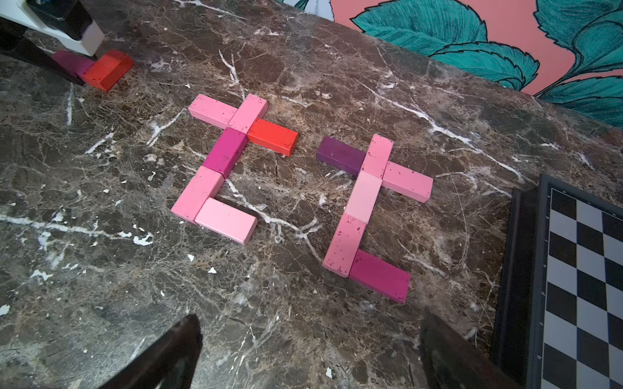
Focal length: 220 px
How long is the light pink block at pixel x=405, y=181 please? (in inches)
2.3 inches

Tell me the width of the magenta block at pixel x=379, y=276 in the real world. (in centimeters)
3.0 centimeters

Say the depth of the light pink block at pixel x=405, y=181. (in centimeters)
27.4 centimeters

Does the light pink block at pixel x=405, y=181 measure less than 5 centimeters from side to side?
yep

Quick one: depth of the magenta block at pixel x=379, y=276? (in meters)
0.229 meters

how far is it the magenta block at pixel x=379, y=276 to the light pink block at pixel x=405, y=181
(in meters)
0.116 meters

